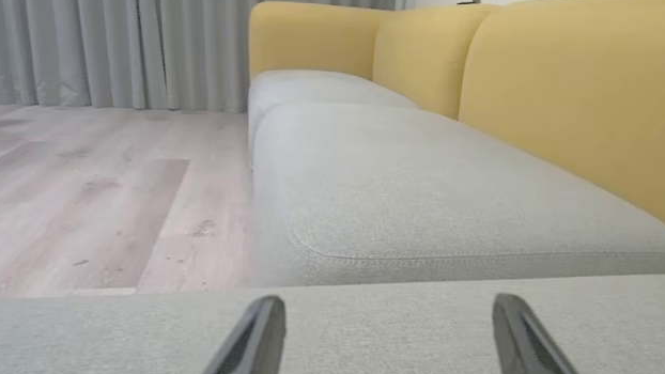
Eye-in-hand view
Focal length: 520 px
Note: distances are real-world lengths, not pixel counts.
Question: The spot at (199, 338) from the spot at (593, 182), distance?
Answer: 82.9 cm

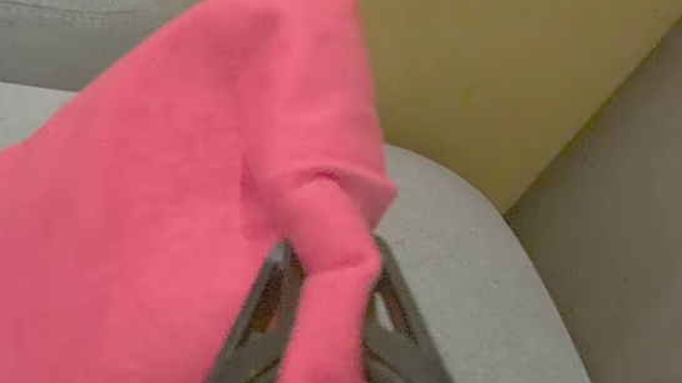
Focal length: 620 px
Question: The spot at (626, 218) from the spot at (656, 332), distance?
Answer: 9.4 cm

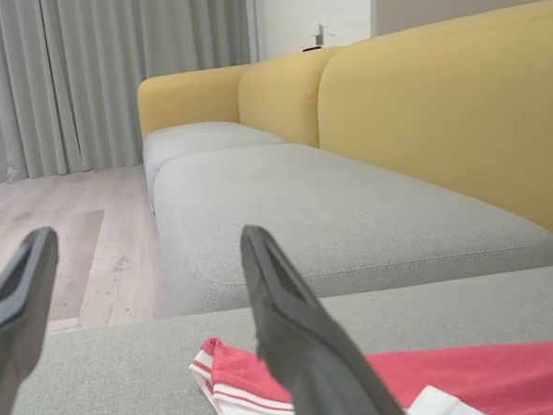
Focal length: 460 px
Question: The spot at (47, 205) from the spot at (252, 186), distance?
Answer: 190.6 cm

